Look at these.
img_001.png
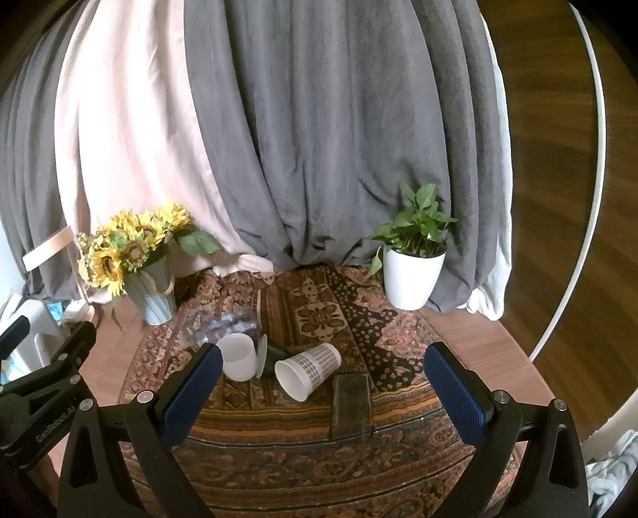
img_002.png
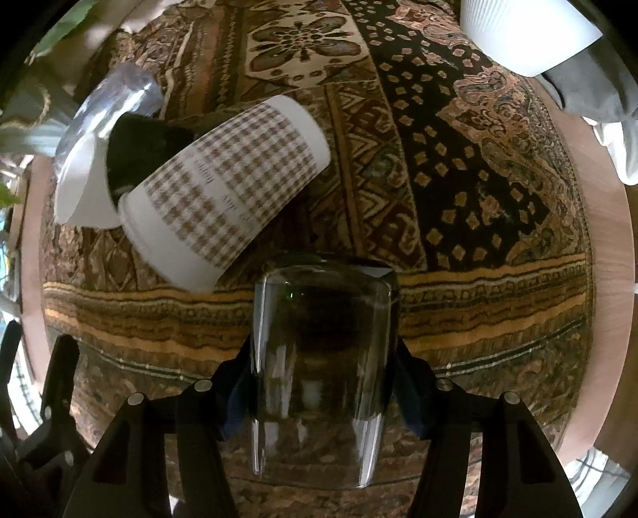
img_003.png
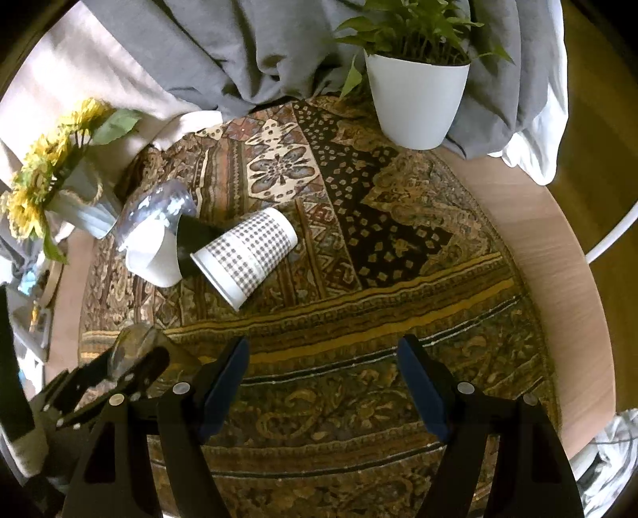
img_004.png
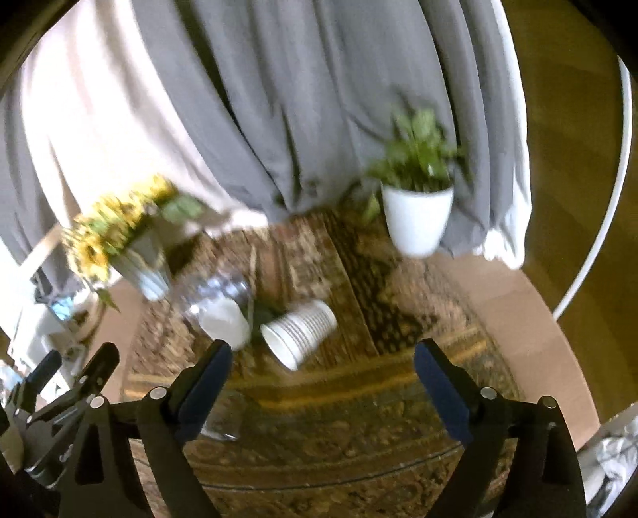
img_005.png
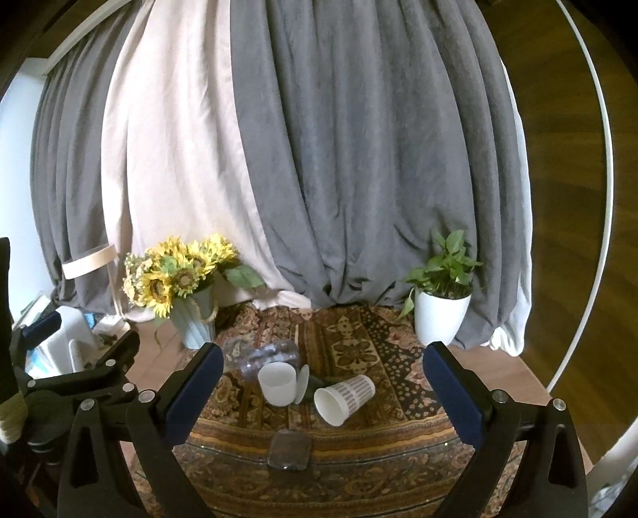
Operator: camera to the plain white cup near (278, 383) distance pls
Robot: 39.3 cm.
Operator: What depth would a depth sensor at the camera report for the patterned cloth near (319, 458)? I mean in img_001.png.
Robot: Around 27.4 cm.
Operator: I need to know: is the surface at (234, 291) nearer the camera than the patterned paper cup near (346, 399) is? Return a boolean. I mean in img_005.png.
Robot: false
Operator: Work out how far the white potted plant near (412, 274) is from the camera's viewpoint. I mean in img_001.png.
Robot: 48.7 cm.
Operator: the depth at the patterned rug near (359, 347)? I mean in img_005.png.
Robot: Looks like 58.3 cm.
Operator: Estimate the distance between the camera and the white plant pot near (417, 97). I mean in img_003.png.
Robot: It's 22.9 cm away.
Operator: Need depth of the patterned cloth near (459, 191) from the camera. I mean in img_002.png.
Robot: 13.6 cm.
